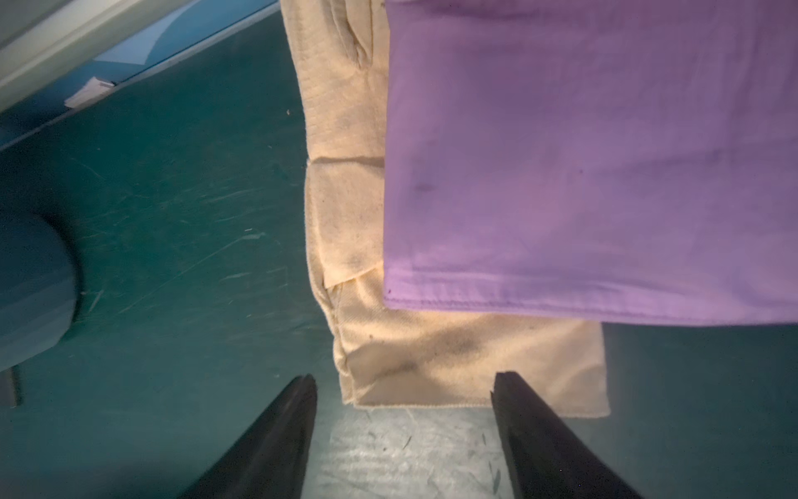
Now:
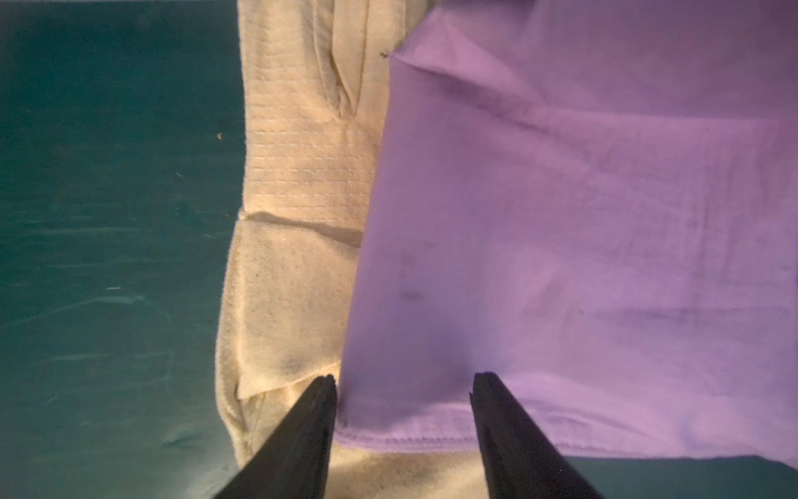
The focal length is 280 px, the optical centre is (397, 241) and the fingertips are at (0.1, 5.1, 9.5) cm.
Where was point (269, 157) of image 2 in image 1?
[318, 115]
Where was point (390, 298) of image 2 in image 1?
[409, 192]
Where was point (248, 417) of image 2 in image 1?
[333, 300]
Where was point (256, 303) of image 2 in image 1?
[325, 220]
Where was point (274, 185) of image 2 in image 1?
[325, 134]
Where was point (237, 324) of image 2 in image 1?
[316, 237]
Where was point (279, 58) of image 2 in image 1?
[313, 38]
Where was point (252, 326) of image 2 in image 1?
[325, 236]
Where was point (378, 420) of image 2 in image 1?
[413, 286]
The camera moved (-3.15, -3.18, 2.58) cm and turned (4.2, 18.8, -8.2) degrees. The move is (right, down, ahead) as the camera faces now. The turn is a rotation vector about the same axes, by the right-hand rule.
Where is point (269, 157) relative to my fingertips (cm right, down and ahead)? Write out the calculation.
In image 1: (318, 115)
Lens distortion: small, but non-square pixels can throw off triangulation
Depth by eye ≈ 11.3 cm
Right of the camera ≈ -5.2 cm
Down from the camera ≈ -3.1 cm
Offset = (right, down, depth) - fingertips = (-5.2, -3.1, 11.3) - (0.1, 5.1, 9.5) = (-5.3, -8.2, 1.8) cm
Would closing now pinch that exact spot? no
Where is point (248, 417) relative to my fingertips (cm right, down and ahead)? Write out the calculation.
In image 1: (333, 300)
Lens distortion: small
Without the rotation = (333, 300) rotated by (-4.2, -18.8, 8.2) degrees = (211, 314)
Parallax in y = 314 - 417 = -103 px
Pixels from centre = 314 - 241 = 73 px
Depth = (focal length · move down - pixels from centre · move ahead) / parallax = (280 · (-3.18) - 73 · 2.58) / (-103) = (-890.4 - 188.34) / (-103) = -1078.74 / (-103) = 10.5 cm
Right of the camera ≈ -5.6 cm
Down from the camera ≈ 6.2 cm
Offset = (right, down, depth) - fingertips = (-5.6, 6.2, 10.5) - (0.1, 5.1, 9.5) = (-5.7, 1.1, 1.0) cm
Would closing now pinch that exact spot? no
